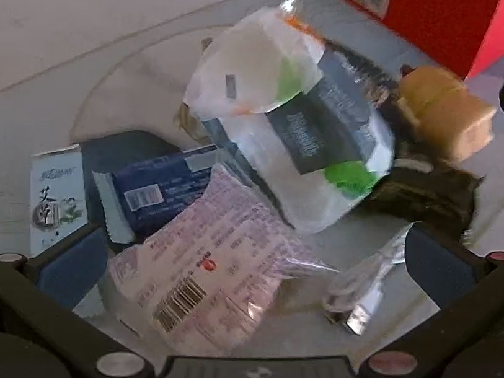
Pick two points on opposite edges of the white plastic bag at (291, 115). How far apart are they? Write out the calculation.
Physical size ~ 7.2 cm
Edges: (241, 163), (344, 66)
Apparent size = sqrt((344 - 241)**2 + (163 - 66)**2) = 141 px
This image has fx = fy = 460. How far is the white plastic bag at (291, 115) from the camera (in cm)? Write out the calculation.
Distance from the camera = focal length * physical size / apparent size = 460 * 7.2 / 141 = 23.5 cm
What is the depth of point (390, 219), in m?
0.27
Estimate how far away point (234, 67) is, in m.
0.23
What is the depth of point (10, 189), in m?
0.27
